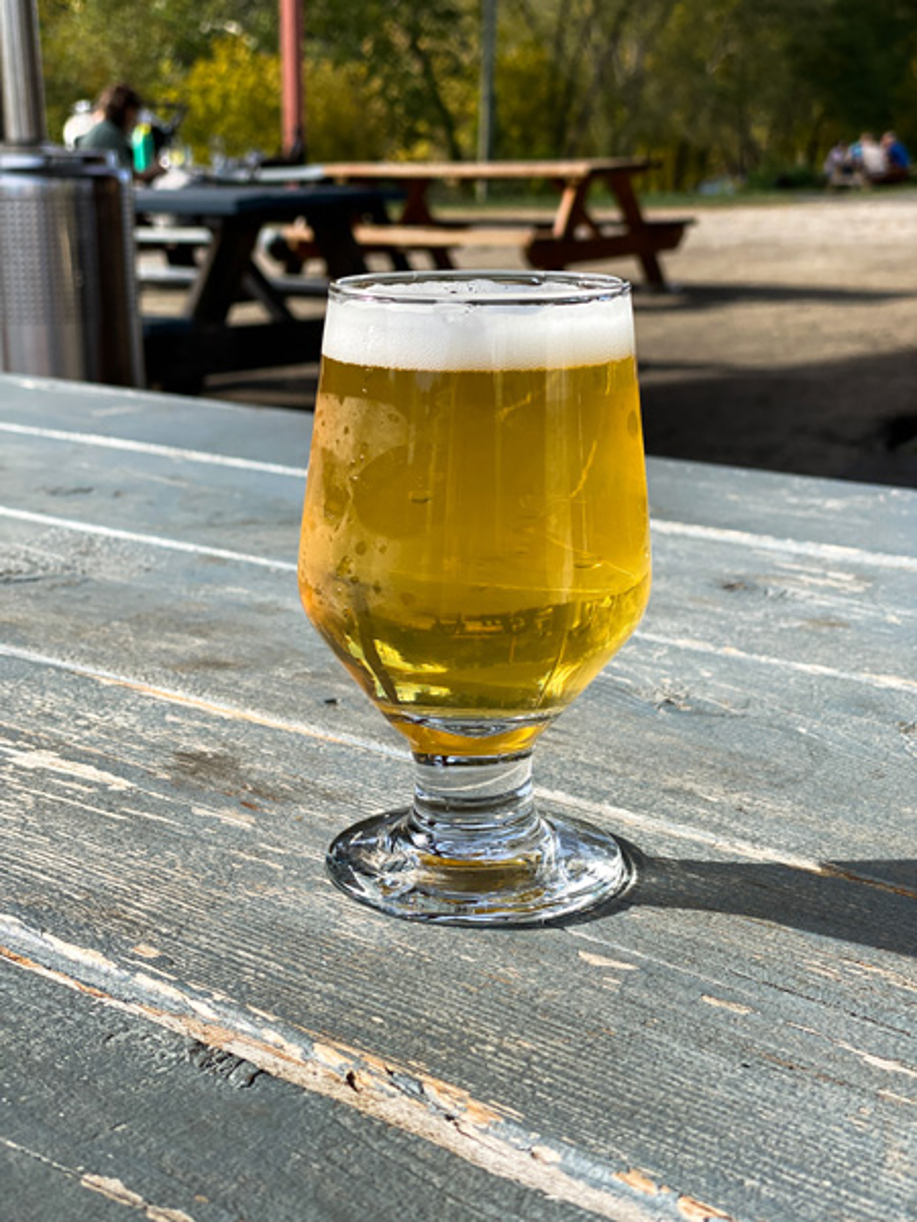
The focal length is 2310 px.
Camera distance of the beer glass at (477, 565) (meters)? 0.505
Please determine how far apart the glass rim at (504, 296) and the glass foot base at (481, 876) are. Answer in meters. 0.131
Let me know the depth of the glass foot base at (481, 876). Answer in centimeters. 52.6
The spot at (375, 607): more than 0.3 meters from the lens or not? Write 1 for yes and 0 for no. 1
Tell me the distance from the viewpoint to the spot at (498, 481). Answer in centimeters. 50.5
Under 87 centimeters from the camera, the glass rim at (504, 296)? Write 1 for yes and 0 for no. 1
